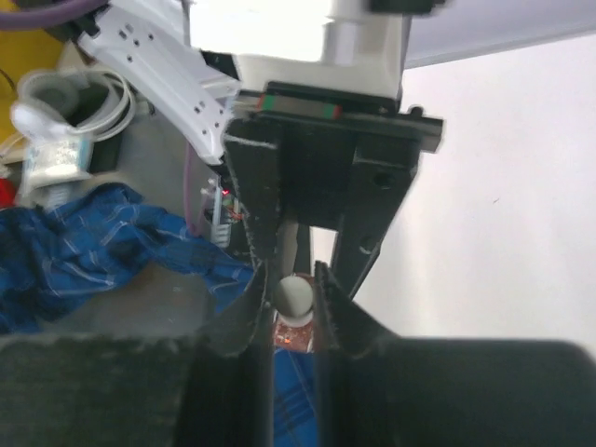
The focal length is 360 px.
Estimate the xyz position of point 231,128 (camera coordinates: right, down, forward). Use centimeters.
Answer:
(-2.4, -3.6, 13.0)

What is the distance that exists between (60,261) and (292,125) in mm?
577

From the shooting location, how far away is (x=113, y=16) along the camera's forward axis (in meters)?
0.358

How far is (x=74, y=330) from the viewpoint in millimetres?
583

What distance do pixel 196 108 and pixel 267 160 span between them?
0.338 meters

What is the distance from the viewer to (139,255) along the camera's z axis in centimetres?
57.0

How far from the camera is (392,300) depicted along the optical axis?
19.32 inches

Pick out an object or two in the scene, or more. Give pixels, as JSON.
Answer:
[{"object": "grey cap", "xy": [294, 296]}]

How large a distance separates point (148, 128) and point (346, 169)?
71.2cm

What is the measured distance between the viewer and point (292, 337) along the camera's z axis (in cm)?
15.5

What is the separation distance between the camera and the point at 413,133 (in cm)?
12.4

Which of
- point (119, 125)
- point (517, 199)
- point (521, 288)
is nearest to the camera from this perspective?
point (521, 288)

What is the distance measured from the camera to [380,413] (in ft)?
0.121

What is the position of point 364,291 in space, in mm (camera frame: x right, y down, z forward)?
(91, 88, 505)

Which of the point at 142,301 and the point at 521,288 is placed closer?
the point at 521,288

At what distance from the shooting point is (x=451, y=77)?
2.064ft

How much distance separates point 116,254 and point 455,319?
0.492 meters

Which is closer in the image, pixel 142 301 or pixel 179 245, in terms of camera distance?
pixel 179 245
